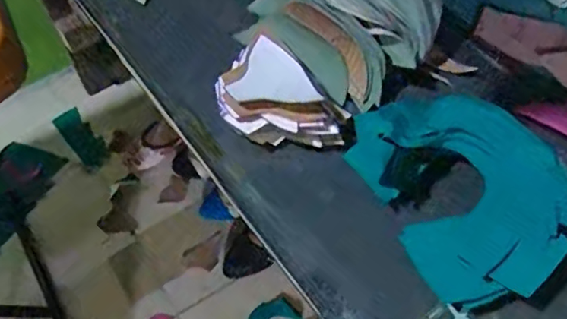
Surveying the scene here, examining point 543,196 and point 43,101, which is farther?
point 43,101

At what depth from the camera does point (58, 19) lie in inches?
43.45

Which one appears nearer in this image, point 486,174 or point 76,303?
point 486,174

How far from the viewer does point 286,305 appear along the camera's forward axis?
975mm

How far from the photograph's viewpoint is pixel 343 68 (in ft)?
1.418

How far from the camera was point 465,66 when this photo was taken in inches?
17.60

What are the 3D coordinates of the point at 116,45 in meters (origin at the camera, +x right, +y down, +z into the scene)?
(-0.149, -0.102, 0.496)

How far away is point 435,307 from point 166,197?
33.03 inches

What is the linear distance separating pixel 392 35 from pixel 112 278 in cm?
79.9

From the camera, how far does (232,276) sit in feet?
3.342

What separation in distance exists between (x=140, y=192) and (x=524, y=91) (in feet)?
2.774

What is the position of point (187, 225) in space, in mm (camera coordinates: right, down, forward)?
(-187, 130, 1083)

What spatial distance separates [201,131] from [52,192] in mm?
846

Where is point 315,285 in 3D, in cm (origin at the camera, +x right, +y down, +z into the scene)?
(2.0, 8.1, 35.7)

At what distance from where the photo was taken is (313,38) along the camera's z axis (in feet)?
1.443

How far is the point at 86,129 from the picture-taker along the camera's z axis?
1313 mm

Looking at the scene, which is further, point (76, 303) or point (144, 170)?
point (144, 170)

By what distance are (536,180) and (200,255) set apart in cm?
76.7

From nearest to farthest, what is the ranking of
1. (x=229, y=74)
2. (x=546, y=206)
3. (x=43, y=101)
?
(x=546, y=206), (x=229, y=74), (x=43, y=101)

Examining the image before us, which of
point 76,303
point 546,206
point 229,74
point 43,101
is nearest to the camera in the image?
point 546,206

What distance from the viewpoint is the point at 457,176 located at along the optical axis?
1.237ft

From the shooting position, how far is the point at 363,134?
1.308 feet

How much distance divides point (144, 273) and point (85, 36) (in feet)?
1.695
